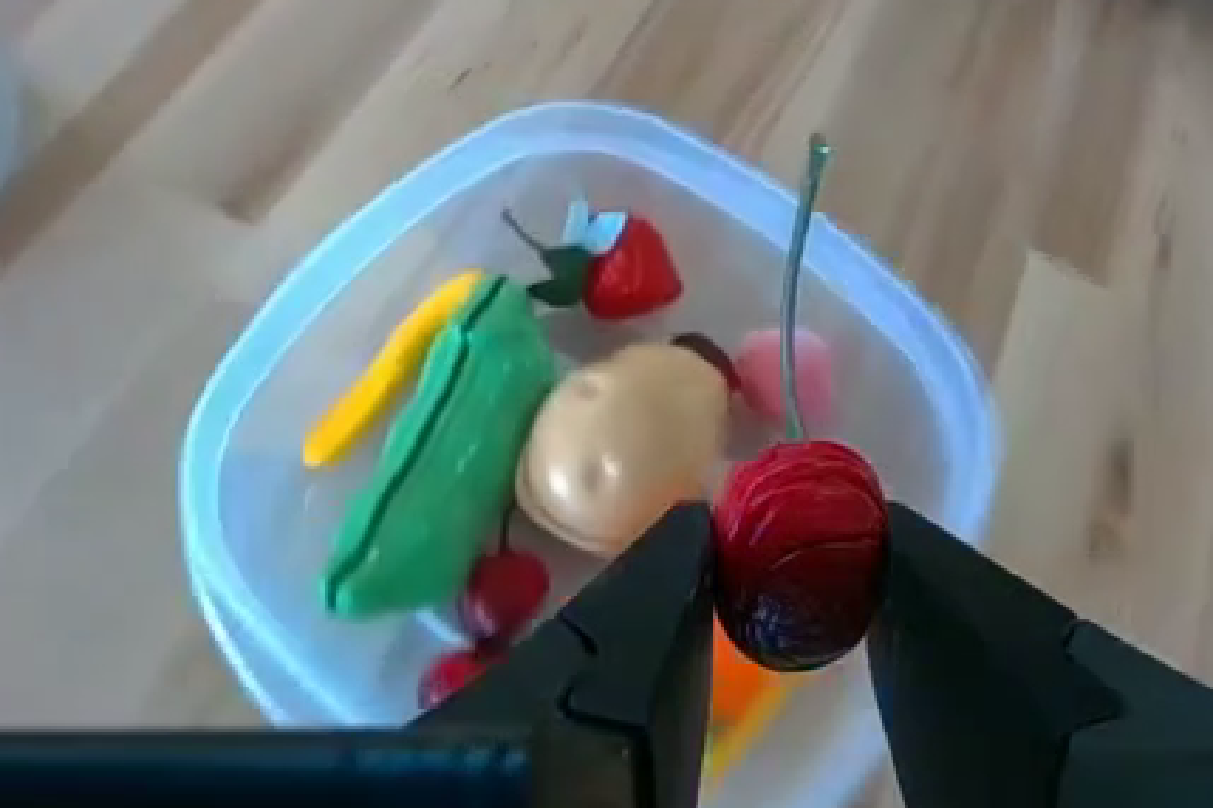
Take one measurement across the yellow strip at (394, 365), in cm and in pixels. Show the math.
Real size: about 6.6 cm
Endpoints: (309, 467), (473, 272)
Size in the image = sqrt((473 - 309)^2 + (467 - 272)^2) = 255 px
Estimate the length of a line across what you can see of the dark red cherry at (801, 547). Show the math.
Real size: about 2.5 cm
Endpoints: (801, 442), (801, 670)
Size in the image = 670 - 442 = 228 px
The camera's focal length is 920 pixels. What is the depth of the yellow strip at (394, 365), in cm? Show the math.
Depth = focal length * real size / size in the image = 920 * 6.6 / 255 = 23.8 cm
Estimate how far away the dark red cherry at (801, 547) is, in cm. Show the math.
Depth = focal length * real size / size in the image = 920 * 2.5 / 228 = 10.1 cm
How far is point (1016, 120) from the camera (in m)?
0.368
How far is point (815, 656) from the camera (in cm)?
10.2
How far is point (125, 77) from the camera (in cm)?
27.2
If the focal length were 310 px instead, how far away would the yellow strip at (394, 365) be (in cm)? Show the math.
Depth = focal length * real size / size in the image = 310 * 6.6 / 255 = 8.0 cm
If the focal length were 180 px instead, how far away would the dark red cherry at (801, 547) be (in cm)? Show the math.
Depth = focal length * real size / size in the image = 180 * 2.5 / 228 = 2.0 cm
